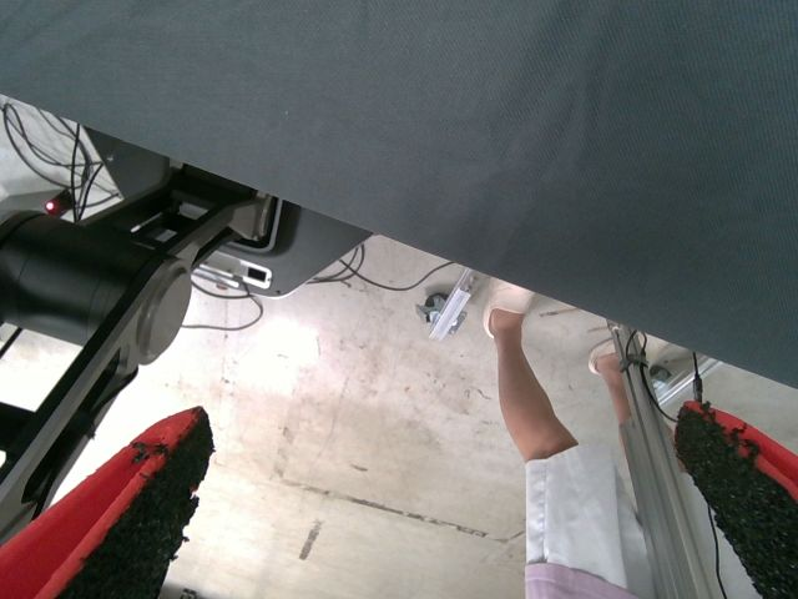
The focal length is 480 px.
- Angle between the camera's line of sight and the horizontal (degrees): 49 degrees
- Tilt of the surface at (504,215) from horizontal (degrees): 0 degrees
